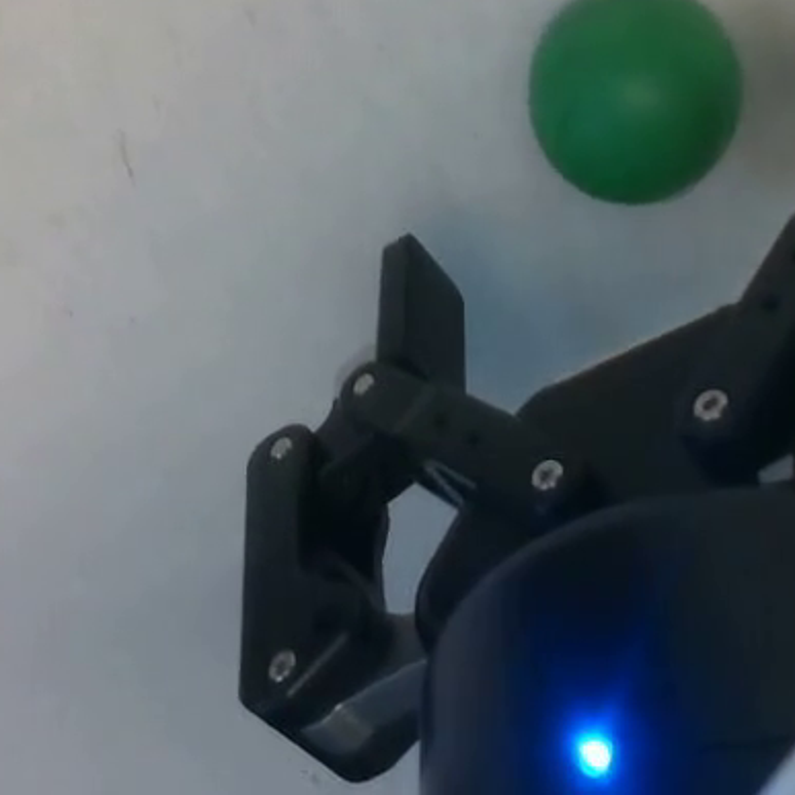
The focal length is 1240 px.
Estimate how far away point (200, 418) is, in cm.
36.0
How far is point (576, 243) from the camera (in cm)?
30.8
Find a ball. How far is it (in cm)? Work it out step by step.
Location: (637, 89)
Endpoints: (555, 169), (712, 12)
Apparent size = √((712 − 555)² + (169 − 12)²) = 222 px
Real size ≈ 4.2 cm
Depth = focal length × real size ÷ apparent size = 1240 × 4.2 ÷ 222 = 23.5 cm
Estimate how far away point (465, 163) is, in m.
0.293
